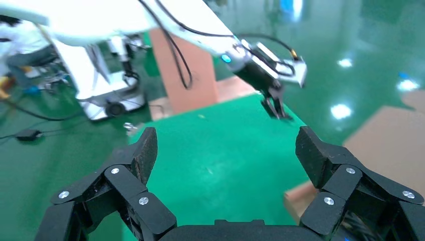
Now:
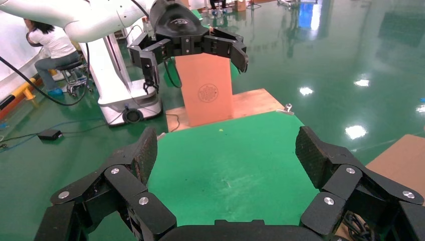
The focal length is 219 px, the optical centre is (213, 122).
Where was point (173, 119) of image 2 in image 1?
[157, 110]
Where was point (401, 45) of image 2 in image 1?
[382, 23]
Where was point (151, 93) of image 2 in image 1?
[132, 84]
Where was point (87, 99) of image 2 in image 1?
[66, 95]
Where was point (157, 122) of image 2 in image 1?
[141, 114]
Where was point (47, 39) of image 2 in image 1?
[16, 33]
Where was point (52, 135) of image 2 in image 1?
[31, 135]
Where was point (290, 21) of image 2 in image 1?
[273, 5]
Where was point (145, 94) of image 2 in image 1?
[126, 86]
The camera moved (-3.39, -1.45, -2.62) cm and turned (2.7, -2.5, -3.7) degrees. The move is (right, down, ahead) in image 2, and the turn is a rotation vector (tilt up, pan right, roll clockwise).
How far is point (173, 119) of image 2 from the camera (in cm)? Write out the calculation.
Match in image 1: (157, 110)
Lens distortion: small
Corrected for the turn = (157, 110) rotated by (-2.7, 2.5, 3.7) degrees = (168, 117)
Parallax in x = 168 - 173 = -5 px, too small to triangulate
Depth ≈ 168.4 cm
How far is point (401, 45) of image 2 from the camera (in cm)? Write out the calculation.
Match in image 1: (382, 23)
Lens distortion: small
Corrected for the turn = (382, 23) rotated by (-2.7, 2.5, 3.7) degrees = (400, 43)
Parallax in y = 43 - 45 = -2 px, too small to triangulate
Depth ≈ 223.1 cm
